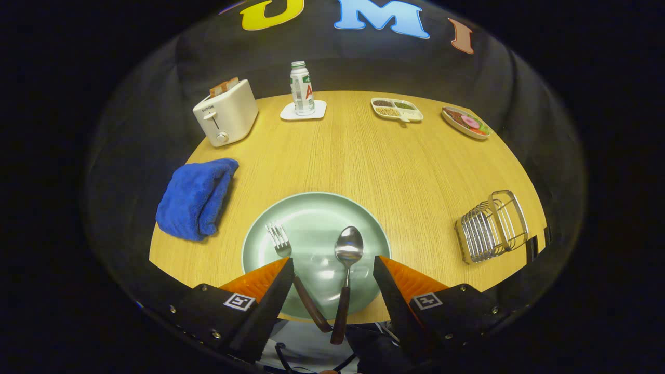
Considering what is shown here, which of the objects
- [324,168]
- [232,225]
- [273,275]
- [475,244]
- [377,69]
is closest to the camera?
[273,275]

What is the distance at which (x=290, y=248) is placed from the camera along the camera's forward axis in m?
0.214

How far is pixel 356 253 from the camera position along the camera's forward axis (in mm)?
207

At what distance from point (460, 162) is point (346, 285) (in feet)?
1.217

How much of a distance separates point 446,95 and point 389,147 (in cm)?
56.1

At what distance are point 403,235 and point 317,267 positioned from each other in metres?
0.136

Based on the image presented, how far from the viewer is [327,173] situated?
30.4 centimetres

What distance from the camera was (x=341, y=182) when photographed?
29.1 cm

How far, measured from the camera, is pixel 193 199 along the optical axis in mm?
191

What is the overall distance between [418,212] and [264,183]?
0.274 metres

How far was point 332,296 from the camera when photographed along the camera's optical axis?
178 mm

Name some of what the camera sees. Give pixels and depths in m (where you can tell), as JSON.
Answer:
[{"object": "bench", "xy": [363, 150], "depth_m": 0.334}, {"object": "green plate", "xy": [317, 210], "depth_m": 0.245}, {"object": "fork", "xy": [284, 248], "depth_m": 0.213}, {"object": "wire cutlery holder", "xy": [490, 226]}]

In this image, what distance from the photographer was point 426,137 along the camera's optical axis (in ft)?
1.183

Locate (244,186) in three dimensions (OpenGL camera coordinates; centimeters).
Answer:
(-17.1, 1.5, -28.8)

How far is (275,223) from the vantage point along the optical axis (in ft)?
0.759

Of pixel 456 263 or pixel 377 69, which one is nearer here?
pixel 456 263

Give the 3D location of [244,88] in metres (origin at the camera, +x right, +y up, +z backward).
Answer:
(-0.234, 0.311, -0.309)

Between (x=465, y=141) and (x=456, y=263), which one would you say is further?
(x=465, y=141)
